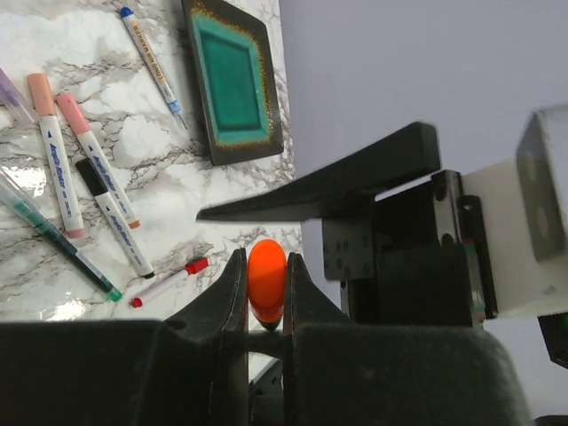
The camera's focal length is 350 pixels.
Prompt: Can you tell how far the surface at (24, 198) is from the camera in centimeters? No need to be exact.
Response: Looking through the camera, the surface at (24, 198) is about 24 centimetres away.

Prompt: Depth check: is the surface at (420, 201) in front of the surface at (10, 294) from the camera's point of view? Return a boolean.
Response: true

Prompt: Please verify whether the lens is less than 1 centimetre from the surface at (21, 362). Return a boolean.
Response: false

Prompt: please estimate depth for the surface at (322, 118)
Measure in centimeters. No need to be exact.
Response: In camera coordinates, the surface at (322, 118) has a depth of 72 centimetres.

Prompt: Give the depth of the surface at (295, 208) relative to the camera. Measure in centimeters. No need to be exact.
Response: The surface at (295, 208) lies at roughly 18 centimetres from the camera.

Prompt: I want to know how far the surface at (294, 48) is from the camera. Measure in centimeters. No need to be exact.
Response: In camera coordinates, the surface at (294, 48) has a depth of 72 centimetres.

